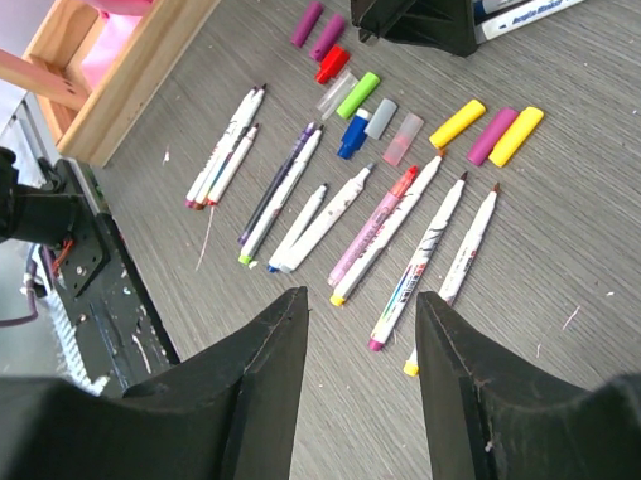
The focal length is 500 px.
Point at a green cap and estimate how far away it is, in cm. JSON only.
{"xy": [370, 81], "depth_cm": 38.6}
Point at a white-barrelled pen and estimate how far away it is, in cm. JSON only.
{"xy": [317, 198], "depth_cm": 39.3}
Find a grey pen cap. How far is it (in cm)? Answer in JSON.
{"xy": [381, 116], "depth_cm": 37.4}
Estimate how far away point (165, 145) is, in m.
0.533
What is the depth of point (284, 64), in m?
0.458
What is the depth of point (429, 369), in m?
0.113
